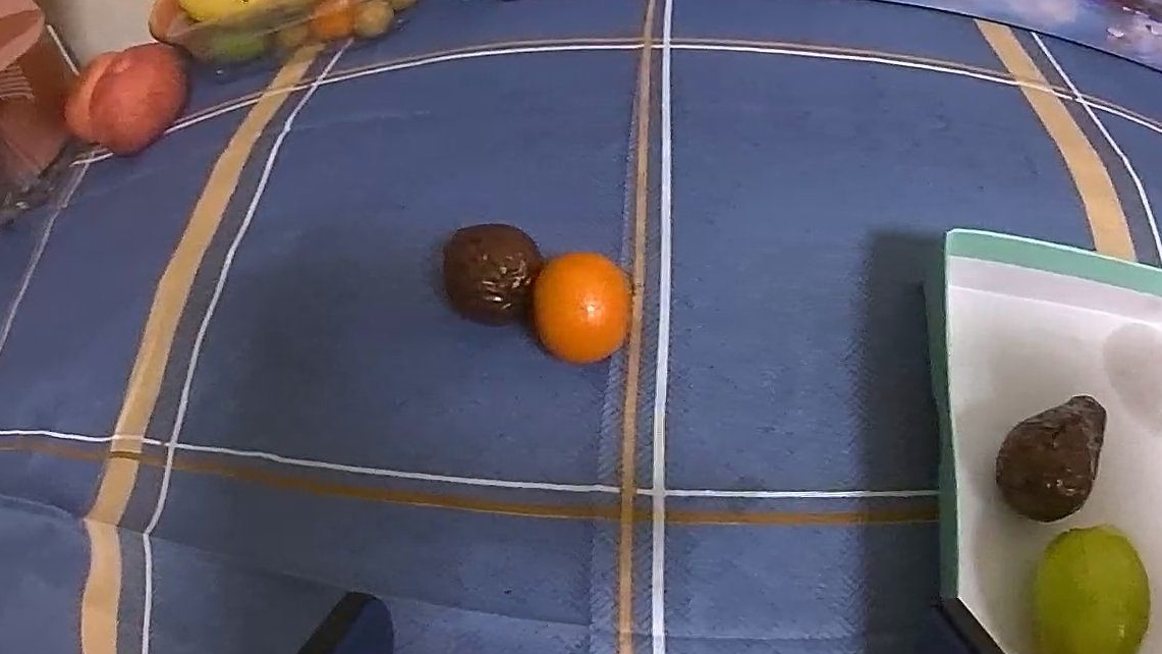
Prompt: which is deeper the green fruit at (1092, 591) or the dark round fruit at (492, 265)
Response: dark round fruit

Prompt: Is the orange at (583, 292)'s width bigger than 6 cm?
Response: no

